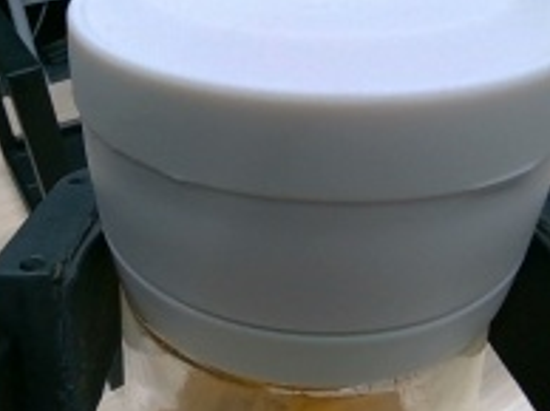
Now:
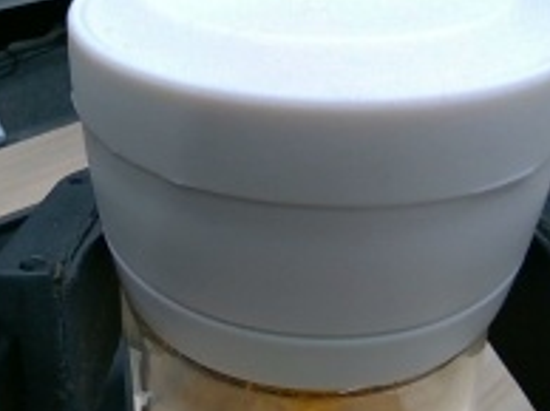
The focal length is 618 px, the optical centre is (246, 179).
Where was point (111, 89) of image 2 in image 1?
on the gripper
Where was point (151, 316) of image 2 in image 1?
on the gripper
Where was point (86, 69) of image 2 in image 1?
on the gripper
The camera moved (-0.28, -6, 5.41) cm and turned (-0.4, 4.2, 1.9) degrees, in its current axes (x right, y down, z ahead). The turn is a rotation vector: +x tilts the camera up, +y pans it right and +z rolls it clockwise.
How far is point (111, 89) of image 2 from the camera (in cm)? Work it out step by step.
Same point in image 1: it moves with the camera, so can't triangulate
Estimated depth ≈ 5.4 cm
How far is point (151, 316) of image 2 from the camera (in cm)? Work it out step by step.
Same point in image 1: it moves with the camera, so can't triangulate
Estimated depth ≈ 6.9 cm
